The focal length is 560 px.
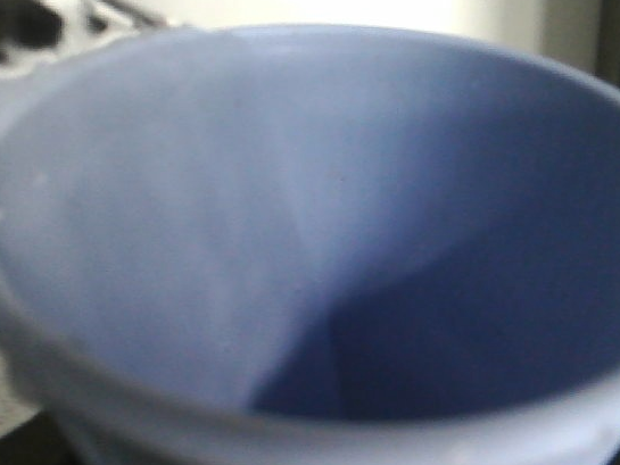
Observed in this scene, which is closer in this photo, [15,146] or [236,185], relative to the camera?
[15,146]

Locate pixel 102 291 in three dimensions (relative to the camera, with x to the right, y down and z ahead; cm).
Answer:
(-3.4, 1.0, 9.3)

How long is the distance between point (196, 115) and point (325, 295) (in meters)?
0.05

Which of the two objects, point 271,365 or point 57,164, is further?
point 271,365

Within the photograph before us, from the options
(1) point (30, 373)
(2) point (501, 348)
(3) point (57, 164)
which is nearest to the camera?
(1) point (30, 373)

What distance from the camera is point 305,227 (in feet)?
0.40

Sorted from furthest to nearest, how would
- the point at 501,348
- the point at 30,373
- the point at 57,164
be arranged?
the point at 501,348 > the point at 57,164 > the point at 30,373

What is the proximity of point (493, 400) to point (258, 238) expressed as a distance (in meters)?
0.06

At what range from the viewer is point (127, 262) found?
3.91 inches

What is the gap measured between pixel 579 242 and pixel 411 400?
57mm

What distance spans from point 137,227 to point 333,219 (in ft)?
0.13

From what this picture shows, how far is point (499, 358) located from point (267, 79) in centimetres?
7.1

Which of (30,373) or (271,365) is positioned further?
(271,365)

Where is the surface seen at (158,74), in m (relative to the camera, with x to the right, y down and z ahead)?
(-0.027, -0.028, 0.098)

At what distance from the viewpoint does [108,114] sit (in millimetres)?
94

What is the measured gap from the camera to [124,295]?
0.10 m

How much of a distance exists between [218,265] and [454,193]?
5.0 cm

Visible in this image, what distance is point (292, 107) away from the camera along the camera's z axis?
0.11 meters

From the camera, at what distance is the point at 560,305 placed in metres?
0.10

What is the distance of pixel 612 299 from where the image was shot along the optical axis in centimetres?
8.6

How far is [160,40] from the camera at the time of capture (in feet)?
0.32

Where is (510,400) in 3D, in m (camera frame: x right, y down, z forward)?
(0.039, 0.032, 0.109)

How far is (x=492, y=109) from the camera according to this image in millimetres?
103
